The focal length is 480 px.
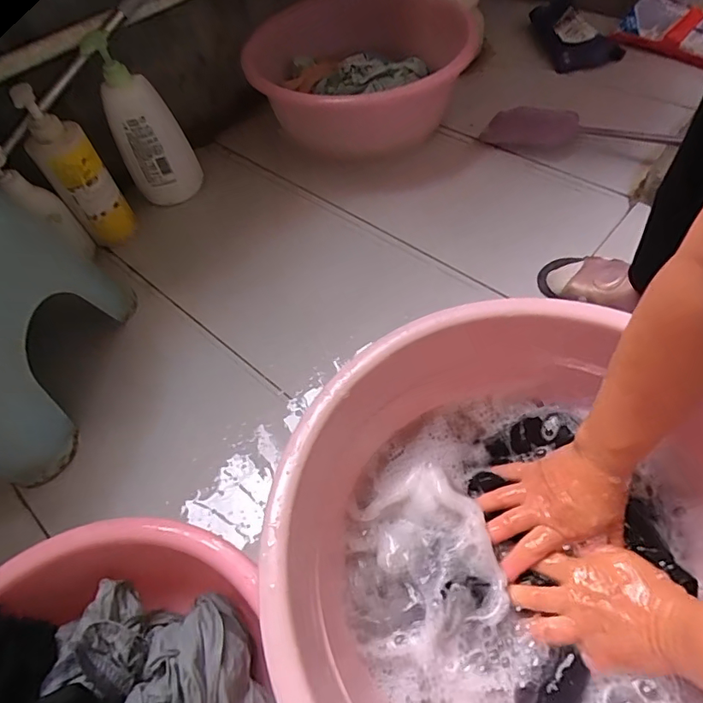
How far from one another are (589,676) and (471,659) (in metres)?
0.10

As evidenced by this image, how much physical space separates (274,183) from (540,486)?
0.67 m

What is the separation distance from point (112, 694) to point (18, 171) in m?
0.64

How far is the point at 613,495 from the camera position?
0.42 meters

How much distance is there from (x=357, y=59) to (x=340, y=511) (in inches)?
29.03

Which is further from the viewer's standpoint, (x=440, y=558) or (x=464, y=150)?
(x=464, y=150)

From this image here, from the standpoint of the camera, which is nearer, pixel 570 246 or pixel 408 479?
pixel 408 479

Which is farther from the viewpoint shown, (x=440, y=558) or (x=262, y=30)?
(x=262, y=30)

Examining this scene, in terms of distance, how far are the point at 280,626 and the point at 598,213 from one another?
0.71m

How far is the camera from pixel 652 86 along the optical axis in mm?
837

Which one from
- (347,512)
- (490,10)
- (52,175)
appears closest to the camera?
(347,512)

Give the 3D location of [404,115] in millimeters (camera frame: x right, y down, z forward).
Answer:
(83, -368, 750)

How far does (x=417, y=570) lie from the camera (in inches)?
17.15

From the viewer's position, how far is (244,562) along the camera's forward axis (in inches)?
16.43

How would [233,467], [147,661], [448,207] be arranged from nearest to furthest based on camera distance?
[147,661] → [233,467] → [448,207]

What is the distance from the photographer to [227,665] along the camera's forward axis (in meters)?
0.40

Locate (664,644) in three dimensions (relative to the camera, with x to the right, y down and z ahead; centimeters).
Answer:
(23.0, 21.5, 35.8)

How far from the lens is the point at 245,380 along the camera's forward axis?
0.77 metres

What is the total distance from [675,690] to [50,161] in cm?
89.4

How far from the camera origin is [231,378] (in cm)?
76.5

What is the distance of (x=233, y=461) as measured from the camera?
1.854 feet

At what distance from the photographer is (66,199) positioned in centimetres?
70.0

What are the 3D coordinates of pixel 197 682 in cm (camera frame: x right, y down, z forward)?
(-12.0, 25.7, 38.0)
